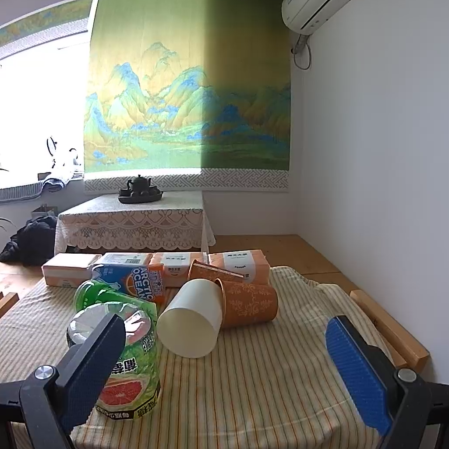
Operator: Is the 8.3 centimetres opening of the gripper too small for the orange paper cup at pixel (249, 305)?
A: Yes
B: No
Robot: B
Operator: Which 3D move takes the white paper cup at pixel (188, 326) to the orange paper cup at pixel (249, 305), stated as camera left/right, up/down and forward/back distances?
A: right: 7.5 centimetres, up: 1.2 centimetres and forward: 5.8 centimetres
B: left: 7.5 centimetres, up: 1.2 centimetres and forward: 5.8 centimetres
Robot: A
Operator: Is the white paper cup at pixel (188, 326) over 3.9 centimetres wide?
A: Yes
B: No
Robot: A
